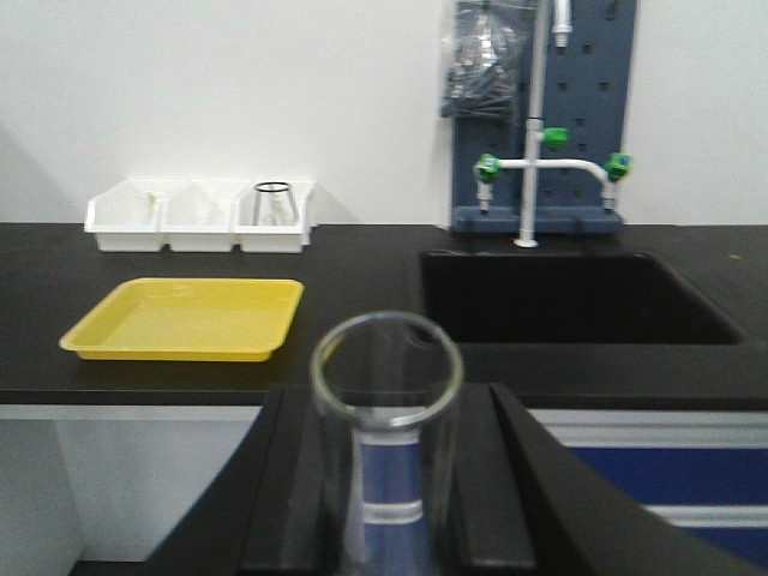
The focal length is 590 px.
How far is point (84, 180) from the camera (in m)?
1.484
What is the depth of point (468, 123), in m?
1.388
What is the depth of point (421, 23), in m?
1.337
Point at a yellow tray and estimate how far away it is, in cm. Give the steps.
Pixel: (150, 318)
Edge pixels: (83, 317), (291, 321)
Size in the image = √((291 - 83)² + (321 - 317)²) = 208 px
Physical size ≈ 33.4 cm
Depth = focal length × physical size / size in the image = 590 × 33.4 / 208 = 94.7 cm
